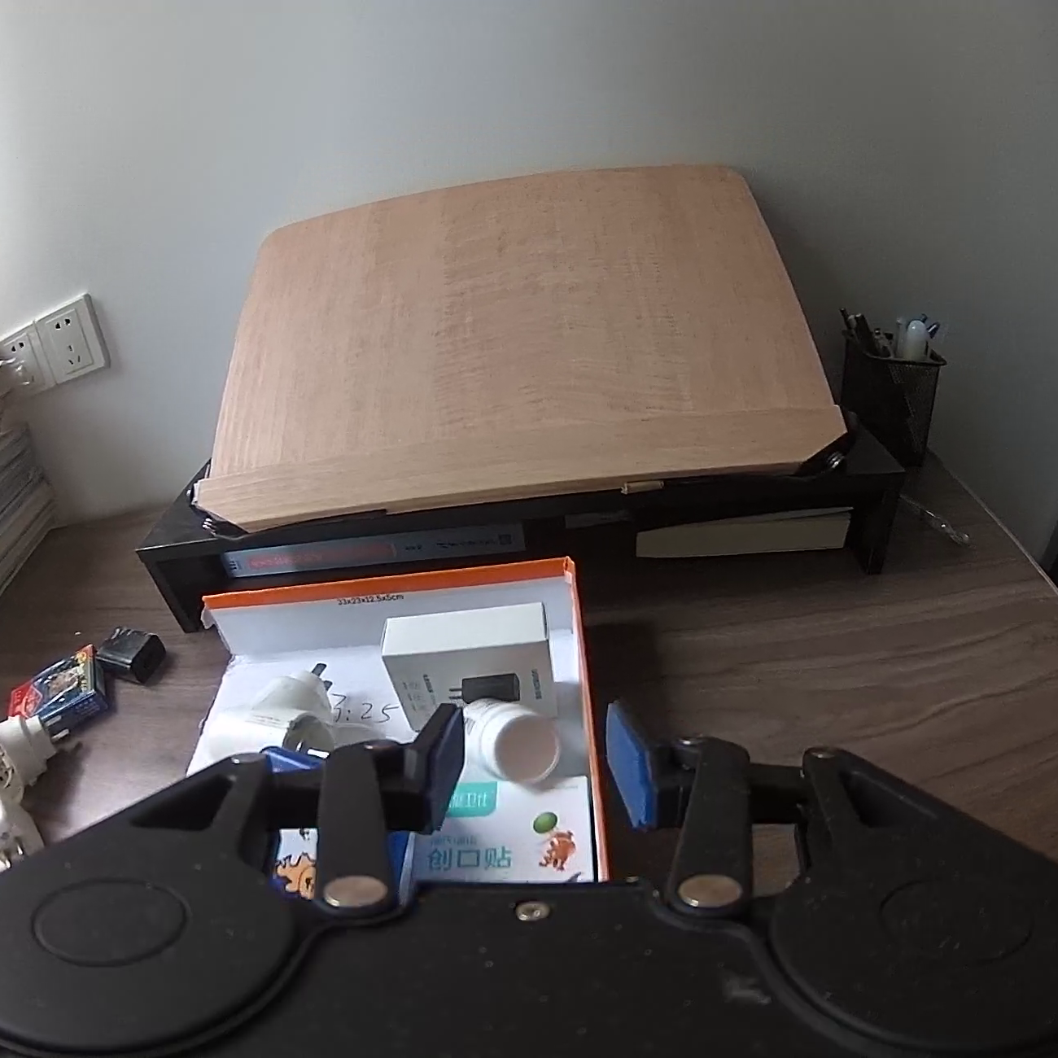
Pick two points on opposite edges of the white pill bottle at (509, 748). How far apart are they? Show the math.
Actual size: about 3.2 cm
Opposite edges: (506, 780), (515, 702)
Size in the image = sqrt((515 - 506)^2 + (780 - 702)^2) = 79 px
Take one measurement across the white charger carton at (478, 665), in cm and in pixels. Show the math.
Actual size: about 7.5 cm
Opposite edges: (388, 675), (550, 658)
Size in the image = sqrt((550 - 388)^2 + (675 - 658)^2) = 163 px
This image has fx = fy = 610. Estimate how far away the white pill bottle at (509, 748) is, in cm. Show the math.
Distance from the camera = focal length * actual size / size in the image = 610 * 3.2 / 79 = 24.7 cm
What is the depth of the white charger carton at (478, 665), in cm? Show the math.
Distance from the camera = focal length * actual size / size in the image = 610 * 7.5 / 163 = 28.1 cm
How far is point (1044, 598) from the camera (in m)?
0.305
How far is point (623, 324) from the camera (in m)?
0.347
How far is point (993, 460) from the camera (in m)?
0.527
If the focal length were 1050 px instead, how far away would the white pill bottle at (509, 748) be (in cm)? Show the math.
Distance from the camera = focal length * actual size / size in the image = 1050 * 3.2 / 79 = 42.5 cm
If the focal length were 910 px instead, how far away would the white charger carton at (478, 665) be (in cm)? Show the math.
Distance from the camera = focal length * actual size / size in the image = 910 * 7.5 / 163 = 41.9 cm
